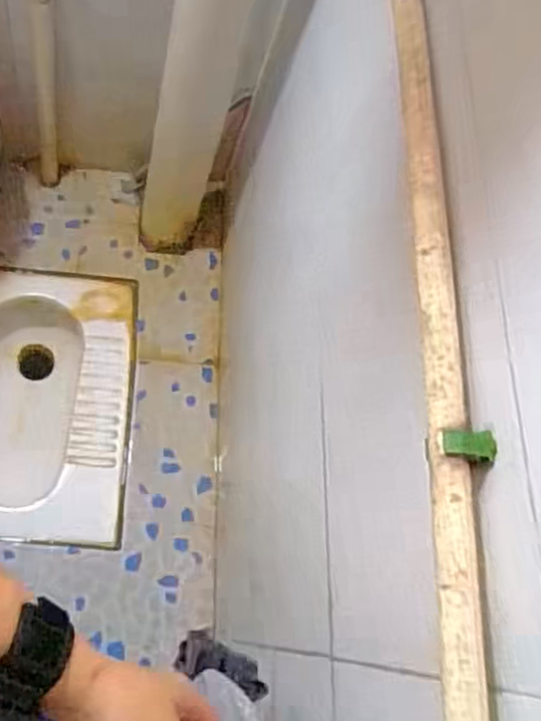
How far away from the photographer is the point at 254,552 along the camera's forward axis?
4.109 feet

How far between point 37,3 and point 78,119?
25.2cm

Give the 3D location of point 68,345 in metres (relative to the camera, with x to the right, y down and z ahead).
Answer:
(-0.441, -0.036, 1.407)

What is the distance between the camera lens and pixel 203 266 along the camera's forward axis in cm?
138.4

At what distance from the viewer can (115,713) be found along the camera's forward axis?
391mm

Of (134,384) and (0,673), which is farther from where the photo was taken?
(134,384)

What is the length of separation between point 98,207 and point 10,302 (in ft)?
0.955

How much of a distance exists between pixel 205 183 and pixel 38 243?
380 millimetres

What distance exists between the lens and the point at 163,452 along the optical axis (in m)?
1.243

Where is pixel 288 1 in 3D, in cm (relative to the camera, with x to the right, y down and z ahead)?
(2.3, -60.6, 114.1)

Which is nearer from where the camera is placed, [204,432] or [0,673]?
[0,673]

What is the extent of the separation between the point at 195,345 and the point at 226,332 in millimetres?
74

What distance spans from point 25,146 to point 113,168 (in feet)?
0.631

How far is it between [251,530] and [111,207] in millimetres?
726

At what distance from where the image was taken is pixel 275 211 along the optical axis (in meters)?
1.389

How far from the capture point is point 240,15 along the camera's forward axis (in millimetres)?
1173

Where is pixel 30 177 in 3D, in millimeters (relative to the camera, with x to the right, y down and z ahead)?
(-521, -400, 1377)

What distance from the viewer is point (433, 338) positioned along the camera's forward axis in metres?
0.422

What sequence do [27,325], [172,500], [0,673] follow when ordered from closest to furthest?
[0,673]
[172,500]
[27,325]

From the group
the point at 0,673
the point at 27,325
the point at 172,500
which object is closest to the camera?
the point at 0,673

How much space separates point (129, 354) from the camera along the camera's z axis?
1.307 m

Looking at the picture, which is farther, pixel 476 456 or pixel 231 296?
pixel 231 296

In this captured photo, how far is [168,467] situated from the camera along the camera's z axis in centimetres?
123.8
